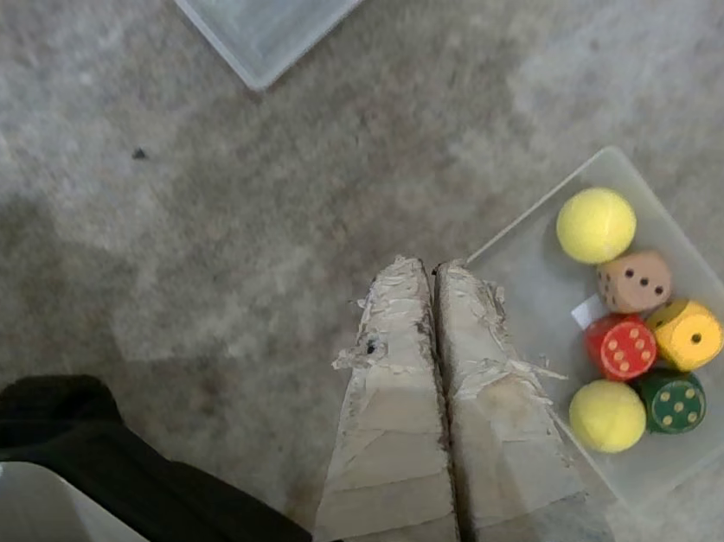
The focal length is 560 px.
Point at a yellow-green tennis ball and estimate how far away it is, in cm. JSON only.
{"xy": [597, 219], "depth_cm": 46.0}
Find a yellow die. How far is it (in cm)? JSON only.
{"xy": [685, 327], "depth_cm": 47.6}
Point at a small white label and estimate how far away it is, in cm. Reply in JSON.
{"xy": [589, 312], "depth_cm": 53.5}
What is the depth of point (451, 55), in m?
0.518
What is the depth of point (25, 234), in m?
0.555
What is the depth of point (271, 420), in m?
0.564
